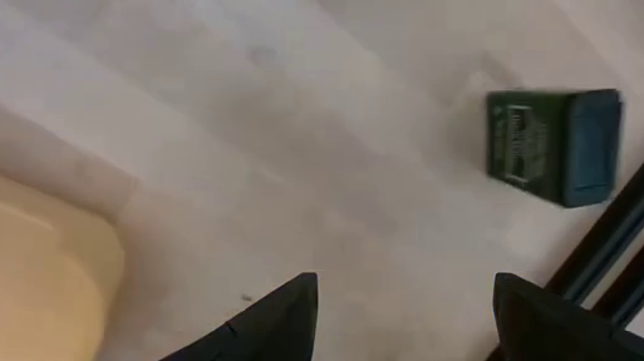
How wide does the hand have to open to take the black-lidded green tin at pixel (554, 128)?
5.5 centimeters
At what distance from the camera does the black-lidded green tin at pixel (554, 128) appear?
20.4 centimeters
